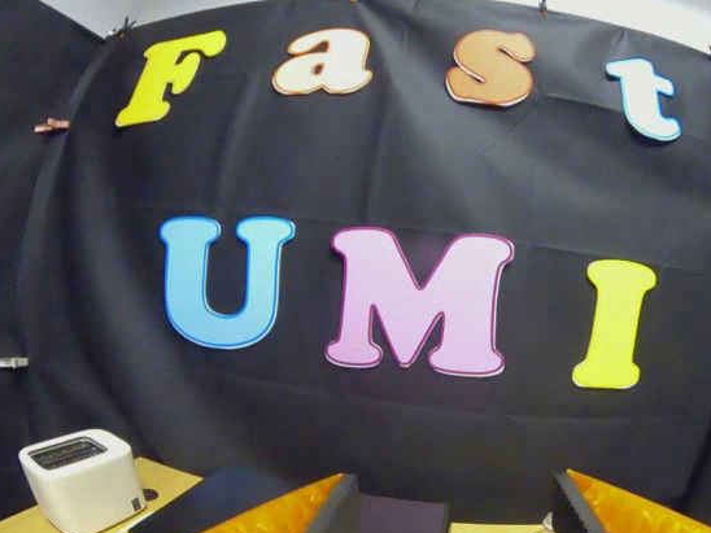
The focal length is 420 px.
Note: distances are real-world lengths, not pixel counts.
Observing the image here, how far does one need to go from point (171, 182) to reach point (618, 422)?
4.183 feet

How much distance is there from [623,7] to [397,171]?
40.29 inches

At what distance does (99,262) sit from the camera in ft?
3.26

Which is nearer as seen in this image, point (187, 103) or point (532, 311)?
point (532, 311)

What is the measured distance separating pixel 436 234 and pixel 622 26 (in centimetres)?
94.4

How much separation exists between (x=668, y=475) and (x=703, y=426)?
17.5 cm

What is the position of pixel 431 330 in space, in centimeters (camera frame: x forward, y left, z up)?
(86.6, -15.6, -15.1)

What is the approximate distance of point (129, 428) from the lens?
96.1 centimetres

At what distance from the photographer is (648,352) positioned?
2.540ft

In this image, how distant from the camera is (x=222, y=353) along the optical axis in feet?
3.07

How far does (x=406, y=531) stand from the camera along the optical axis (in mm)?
379

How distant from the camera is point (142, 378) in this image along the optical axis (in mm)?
939

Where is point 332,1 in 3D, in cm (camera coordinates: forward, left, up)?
(101.5, 12.6, 88.5)

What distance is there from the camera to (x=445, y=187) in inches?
34.91

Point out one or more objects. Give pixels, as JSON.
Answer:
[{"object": "white toaster", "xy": [81, 481]}]

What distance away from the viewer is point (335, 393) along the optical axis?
88.2cm
